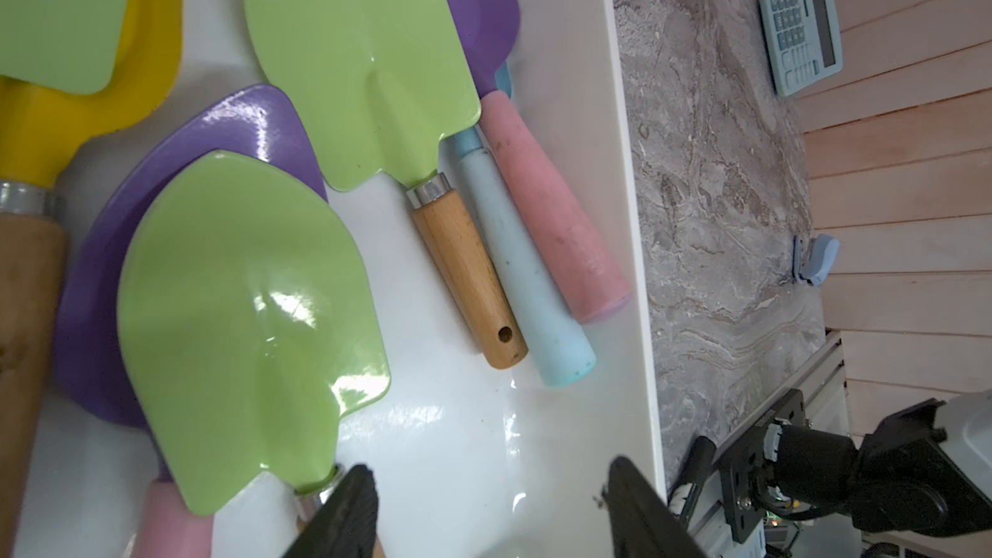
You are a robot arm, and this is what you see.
Operator: Nudging the green wooden-handled shovel at (244, 323) sideways with fingers on its right side in the camera's view: away from the gripper or toward the gripper?
Robot: away from the gripper
Operator: If the image were rotated 90 degrees counterclockwise, would the purple blade at (93, 311) be below or above the green wooden-handled shovel at (244, 323)?
Robot: below
Operator: For someone standing in front of the camera and facing it, is the purple blade at (93, 311) to their left or right?
Robot: right
